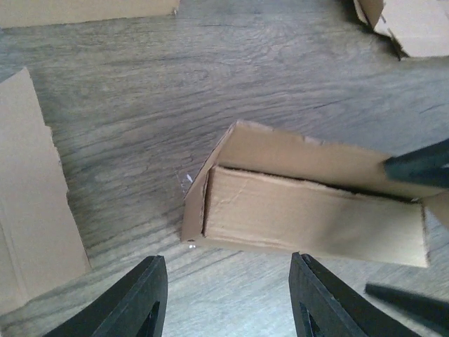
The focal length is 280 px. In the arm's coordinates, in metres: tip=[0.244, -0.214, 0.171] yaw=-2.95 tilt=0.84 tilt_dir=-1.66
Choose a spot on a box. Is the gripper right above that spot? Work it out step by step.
Box: pixel (271, 189)
Spot straight below the gripper: (173, 274)
Error right in the picture ≈ 0.051 m
Error up in the picture ≈ 0.053 m
Picture right, in the arm's axes = (cos(yaw), sin(yaw)) = (cos(-2.95), sin(-2.95)) = (-0.982, -0.190)
Picture up, in the arm's axes = (-sin(yaw), cos(yaw)) = (0.190, -0.982)
Move = error right · picture right + error up · picture up = 0.051 · (-0.982, -0.190) + 0.053 · (0.190, -0.982) = (-0.040, -0.062) m
Target = tip + move = (0.244, -0.214) + (-0.040, -0.062) = (0.204, -0.276) m
Distance to move = √((-0.040)² + (-0.062)²) = 0.074 m
Lined up (within 0.02 m)? 0.074 ≥ 0.02, so no
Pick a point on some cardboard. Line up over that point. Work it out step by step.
Cardboard: pixel (43, 254)
Spot straight below the gripper: (173, 274)
Error right in the picture ≈ -0.099 m
Error up in the picture ≈ 0.013 m
Picture right, in the arm's axes = (cos(yaw), sin(yaw)) = (cos(-2.95), sin(-2.95)) = (-0.982, -0.190)
Picture up, in the arm's axes = (-sin(yaw), cos(yaw)) = (0.190, -0.982)
Move = error right · picture right + error up · picture up = -0.099 · (-0.982, -0.190) + 0.013 · (0.190, -0.982) = (0.100, 0.006) m
Target = tip + move = (0.244, -0.214) + (0.100, 0.006) = (0.344, -0.208) m
Distance to move = √(0.100² + 0.006²) = 0.100 m
Lined up before moving (within 0.02 m)? 0.100 ≥ 0.02, so no
